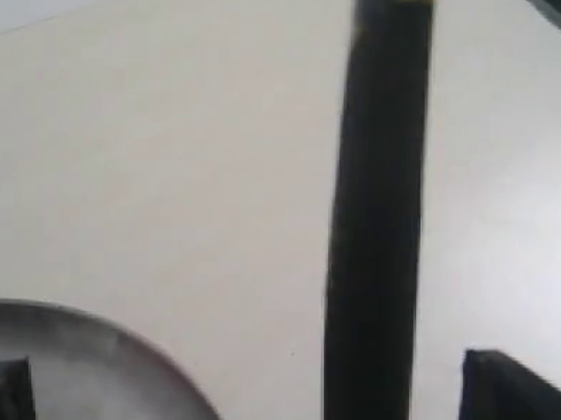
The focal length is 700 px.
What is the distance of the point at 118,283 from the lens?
39.6 cm

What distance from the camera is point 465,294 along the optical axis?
17.05 inches

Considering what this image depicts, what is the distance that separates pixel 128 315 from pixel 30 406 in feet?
0.89

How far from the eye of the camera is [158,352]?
36.1cm

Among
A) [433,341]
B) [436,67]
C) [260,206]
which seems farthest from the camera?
[436,67]

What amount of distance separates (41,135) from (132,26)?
171 millimetres

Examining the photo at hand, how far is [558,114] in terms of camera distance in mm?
599

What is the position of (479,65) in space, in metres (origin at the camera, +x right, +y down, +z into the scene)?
(0.177, -0.128, 0.641)

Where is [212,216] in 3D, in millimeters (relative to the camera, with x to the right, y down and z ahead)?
(-44, 4, 449)

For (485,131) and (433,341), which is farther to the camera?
(485,131)

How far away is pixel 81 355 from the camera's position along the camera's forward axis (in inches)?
13.93

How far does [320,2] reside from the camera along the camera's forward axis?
69.0 centimetres

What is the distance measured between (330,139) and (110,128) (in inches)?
6.41

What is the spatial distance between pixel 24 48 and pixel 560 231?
42.8 cm

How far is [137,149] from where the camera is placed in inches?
19.19

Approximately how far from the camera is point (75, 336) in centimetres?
36.0

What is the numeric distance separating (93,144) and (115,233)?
9.1 cm

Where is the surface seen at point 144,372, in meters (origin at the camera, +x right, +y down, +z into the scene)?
(-0.069, 0.083, 0.352)

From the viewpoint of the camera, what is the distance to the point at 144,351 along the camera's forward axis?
36.1cm

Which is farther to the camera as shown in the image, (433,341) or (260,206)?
(260,206)

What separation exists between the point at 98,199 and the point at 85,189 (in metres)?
0.01

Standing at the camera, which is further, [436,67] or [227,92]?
[436,67]

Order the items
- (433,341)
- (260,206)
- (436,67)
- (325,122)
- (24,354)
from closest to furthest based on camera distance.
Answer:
(24,354)
(433,341)
(260,206)
(325,122)
(436,67)
